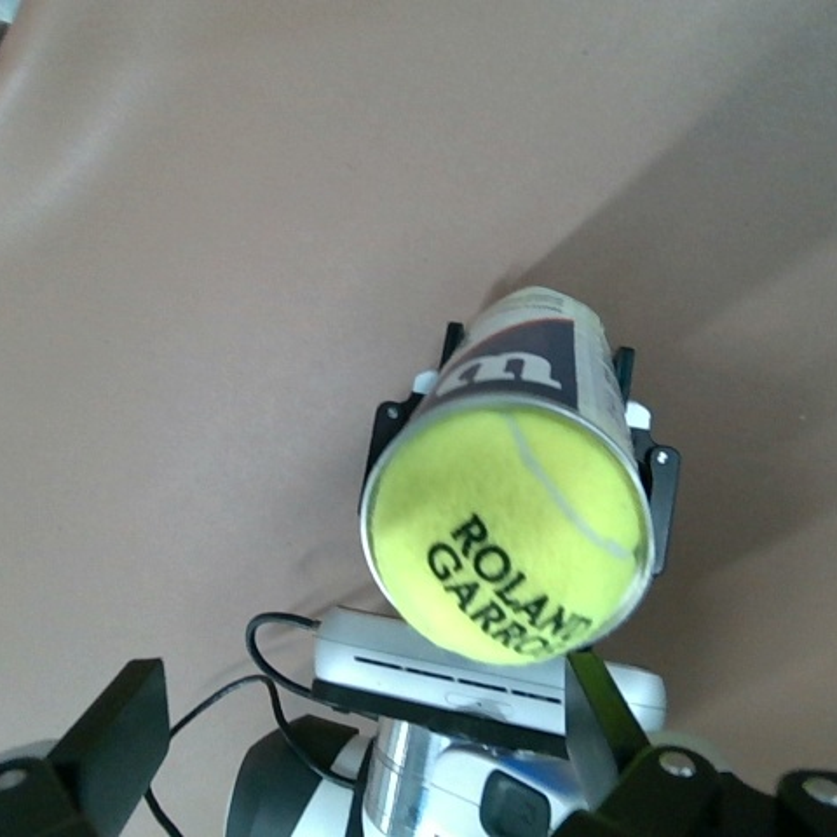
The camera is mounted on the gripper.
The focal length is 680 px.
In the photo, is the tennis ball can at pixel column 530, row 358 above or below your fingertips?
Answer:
The tennis ball can at pixel column 530, row 358 appears above the fingertips in the photo.
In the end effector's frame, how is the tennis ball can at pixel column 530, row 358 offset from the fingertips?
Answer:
The fingertips will meet the tennis ball can at pixel column 530, row 358 after a gripper-frame move of 4.1 cm right, 7.4 cm up and 1.3 cm forward.
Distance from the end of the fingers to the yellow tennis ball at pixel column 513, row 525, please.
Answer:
Around 5.4 cm to the yellow tennis ball at pixel column 513, row 525.
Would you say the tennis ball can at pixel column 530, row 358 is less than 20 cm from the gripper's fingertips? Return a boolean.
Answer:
True
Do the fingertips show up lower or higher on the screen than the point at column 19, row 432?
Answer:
In the photo, the fingertips appear lower than the point at column 19, row 432.
